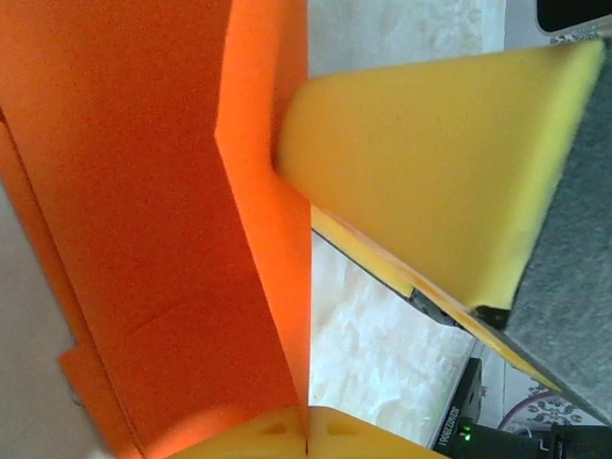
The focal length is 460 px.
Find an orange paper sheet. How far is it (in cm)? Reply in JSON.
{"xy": [143, 95], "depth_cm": 7.4}
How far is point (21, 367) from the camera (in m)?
0.08
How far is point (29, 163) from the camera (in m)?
0.07
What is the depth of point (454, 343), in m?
0.36
